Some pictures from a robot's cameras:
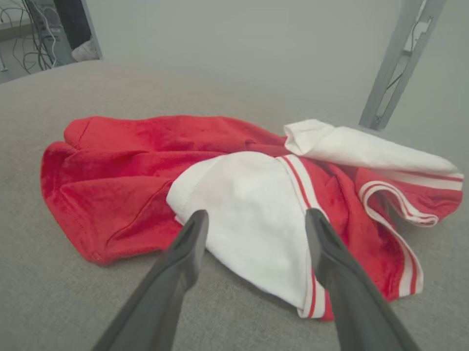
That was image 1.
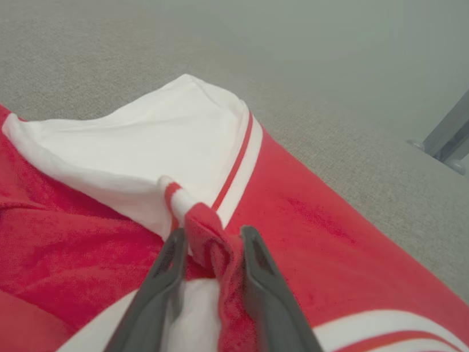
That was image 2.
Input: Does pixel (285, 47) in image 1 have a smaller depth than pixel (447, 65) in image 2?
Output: No
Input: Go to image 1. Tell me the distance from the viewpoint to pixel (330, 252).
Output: 7.6 cm
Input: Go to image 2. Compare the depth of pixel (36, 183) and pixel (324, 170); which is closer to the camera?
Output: Pixel (36, 183)
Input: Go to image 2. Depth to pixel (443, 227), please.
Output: 20.6 cm
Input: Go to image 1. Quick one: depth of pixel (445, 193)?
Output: 19.4 cm
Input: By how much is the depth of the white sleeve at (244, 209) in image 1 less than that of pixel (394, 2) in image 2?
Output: 30.4 cm
